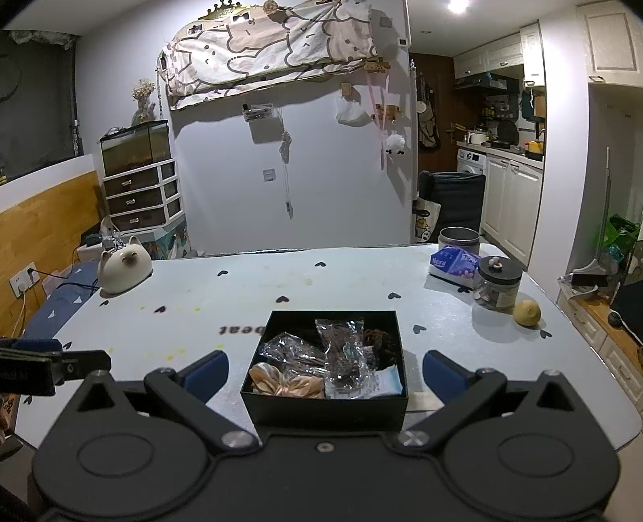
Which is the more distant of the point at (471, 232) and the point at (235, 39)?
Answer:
point at (235, 39)
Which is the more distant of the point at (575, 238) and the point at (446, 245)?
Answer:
point at (575, 238)
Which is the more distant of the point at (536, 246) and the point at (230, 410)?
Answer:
point at (536, 246)
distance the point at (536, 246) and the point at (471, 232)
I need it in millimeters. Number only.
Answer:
1522
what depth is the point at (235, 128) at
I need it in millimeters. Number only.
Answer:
1274
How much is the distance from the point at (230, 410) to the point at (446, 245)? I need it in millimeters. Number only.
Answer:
590
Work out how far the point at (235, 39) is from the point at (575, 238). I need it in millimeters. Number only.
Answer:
2111
